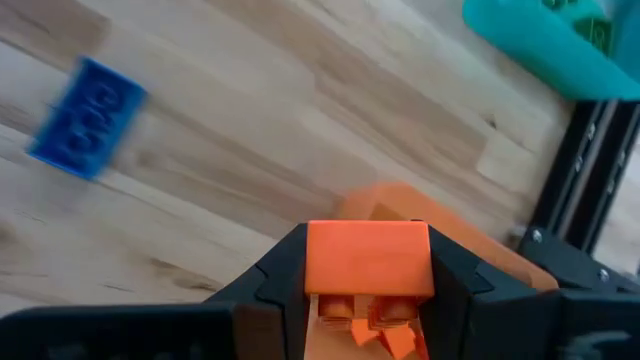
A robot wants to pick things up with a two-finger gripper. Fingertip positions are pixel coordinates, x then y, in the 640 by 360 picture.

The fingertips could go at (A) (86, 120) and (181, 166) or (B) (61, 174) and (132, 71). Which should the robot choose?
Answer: B

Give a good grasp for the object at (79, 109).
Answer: [[49, 99], [140, 142]]

